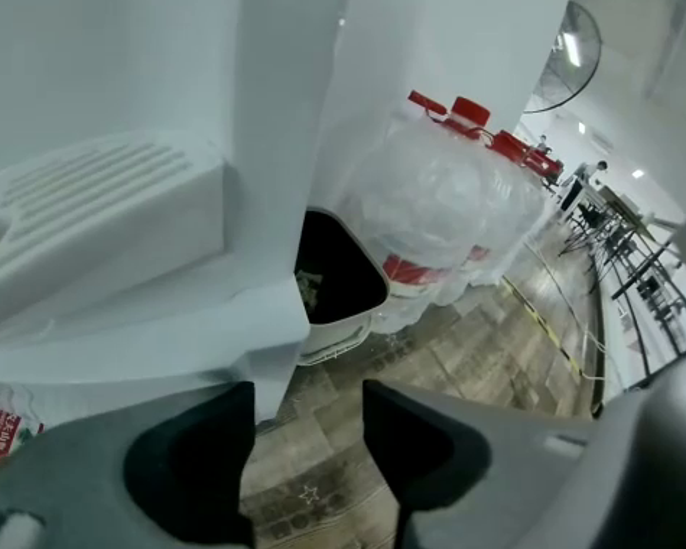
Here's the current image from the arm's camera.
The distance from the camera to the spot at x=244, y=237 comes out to 2.7 inches.
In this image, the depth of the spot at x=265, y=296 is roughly 3.5 inches.
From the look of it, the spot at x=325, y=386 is 17.0 inches from the camera.
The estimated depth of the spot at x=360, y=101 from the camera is 13.1 inches.
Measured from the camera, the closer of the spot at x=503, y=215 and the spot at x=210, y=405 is the spot at x=210, y=405.
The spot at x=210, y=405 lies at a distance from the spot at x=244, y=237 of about 2.4 inches.
